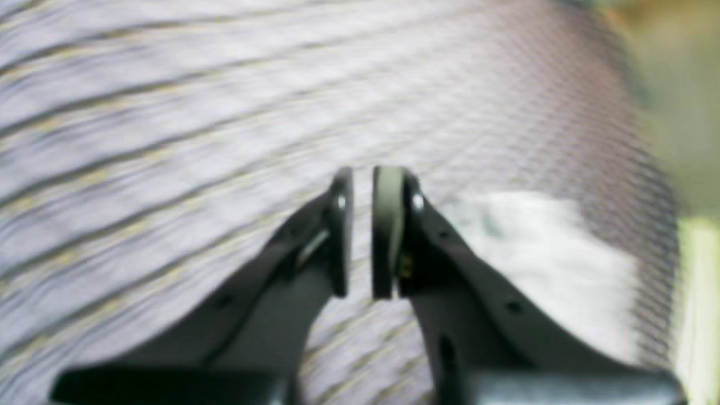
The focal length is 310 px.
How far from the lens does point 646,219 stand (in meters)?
0.487

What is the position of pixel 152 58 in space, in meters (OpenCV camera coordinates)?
(-0.105, -0.073, 0.160)

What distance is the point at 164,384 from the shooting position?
3.9 cm

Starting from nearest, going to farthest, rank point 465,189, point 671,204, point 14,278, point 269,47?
point 14,278, point 269,47, point 465,189, point 671,204

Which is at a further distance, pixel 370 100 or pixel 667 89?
pixel 667 89

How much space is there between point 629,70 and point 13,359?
2.867ft

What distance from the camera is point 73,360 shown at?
0.130m

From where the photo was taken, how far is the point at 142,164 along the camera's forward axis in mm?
153

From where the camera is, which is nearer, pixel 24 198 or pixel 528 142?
pixel 24 198

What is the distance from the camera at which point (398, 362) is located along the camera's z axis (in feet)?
0.710

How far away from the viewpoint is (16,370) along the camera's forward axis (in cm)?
12.0

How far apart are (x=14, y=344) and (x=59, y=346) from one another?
1.4 cm

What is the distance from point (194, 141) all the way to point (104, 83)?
0.044 m

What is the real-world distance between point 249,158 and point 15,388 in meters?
0.136

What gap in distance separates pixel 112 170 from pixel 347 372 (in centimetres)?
17.1

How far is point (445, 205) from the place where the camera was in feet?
0.843

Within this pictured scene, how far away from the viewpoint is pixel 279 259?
76 mm

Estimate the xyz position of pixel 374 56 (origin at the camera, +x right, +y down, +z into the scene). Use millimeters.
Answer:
(12, -112, 241)

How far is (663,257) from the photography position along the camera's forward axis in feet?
1.636

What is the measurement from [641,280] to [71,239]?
62.0 cm

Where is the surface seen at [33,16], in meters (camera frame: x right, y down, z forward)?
(-0.143, -0.082, 0.137)

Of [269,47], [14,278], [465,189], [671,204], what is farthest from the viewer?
[671,204]

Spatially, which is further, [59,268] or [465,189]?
[465,189]
